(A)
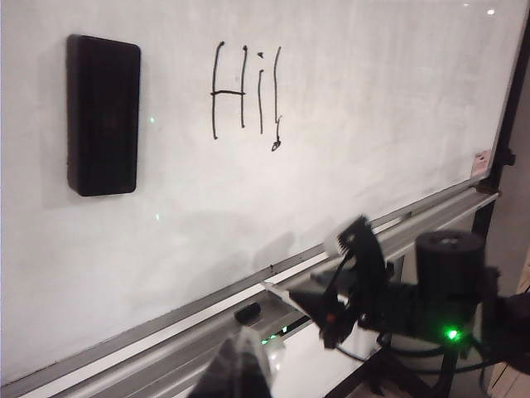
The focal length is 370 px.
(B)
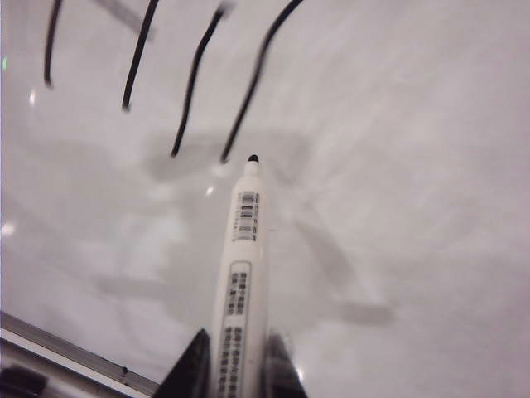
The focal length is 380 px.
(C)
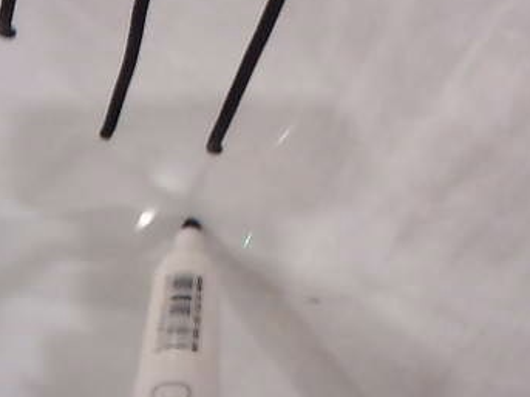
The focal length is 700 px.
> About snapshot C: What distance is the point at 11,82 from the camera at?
6.3 inches
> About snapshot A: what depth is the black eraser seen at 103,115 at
12.0 inches
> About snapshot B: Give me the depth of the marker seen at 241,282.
4.2 inches
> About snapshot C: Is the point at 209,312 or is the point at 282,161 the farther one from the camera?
the point at 282,161
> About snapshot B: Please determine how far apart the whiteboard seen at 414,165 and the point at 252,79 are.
3.2 inches
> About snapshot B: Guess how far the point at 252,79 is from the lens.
6.4 inches
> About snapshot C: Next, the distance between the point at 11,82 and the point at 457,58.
3.8 inches
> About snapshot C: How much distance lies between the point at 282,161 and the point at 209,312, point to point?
1.6 inches
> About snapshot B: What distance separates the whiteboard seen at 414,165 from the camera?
6.7 inches
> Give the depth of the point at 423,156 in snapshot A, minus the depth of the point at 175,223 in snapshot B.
21.6 inches
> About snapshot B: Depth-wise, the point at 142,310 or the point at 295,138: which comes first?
the point at 295,138
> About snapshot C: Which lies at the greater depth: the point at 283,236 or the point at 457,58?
the point at 283,236
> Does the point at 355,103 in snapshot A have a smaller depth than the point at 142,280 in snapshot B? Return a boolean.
false
